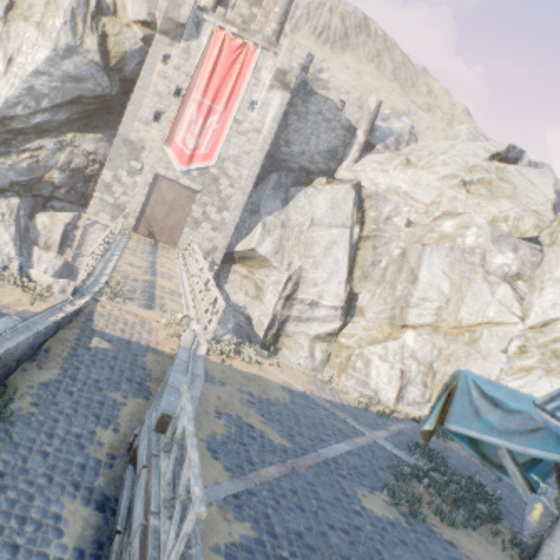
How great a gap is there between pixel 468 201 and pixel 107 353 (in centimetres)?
2732

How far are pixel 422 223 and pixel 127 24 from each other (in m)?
23.1

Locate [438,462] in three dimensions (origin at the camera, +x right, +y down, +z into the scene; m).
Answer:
(3.91, 4.53, 14.31)

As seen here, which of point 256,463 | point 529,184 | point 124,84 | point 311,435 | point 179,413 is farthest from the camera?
point 529,184

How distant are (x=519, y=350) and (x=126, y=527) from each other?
901 inches

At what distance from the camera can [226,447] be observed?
10.3 meters

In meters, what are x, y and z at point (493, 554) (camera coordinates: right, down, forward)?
(4.04, 5.23, 11.18)

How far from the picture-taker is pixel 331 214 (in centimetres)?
3546

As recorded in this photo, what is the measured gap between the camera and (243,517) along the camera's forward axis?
8270 mm

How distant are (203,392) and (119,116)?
2653 centimetres

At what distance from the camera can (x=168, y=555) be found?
6.25 meters

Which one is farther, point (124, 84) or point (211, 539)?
point (124, 84)

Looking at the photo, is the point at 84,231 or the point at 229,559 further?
the point at 84,231

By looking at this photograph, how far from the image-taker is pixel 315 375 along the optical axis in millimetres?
18388

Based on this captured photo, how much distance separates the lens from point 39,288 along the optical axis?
44.9ft

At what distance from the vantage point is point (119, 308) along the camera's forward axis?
15.8 m

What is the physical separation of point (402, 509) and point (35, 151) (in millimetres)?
29022

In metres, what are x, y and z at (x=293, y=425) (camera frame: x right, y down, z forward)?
(0.25, 3.40, 13.01)

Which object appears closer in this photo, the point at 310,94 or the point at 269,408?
the point at 269,408

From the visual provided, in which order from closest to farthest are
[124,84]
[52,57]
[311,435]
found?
[311,435]
[52,57]
[124,84]

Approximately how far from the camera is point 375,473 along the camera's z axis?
12.4 meters

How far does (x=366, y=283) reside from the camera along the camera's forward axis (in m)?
34.2

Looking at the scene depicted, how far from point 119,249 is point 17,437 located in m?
15.8
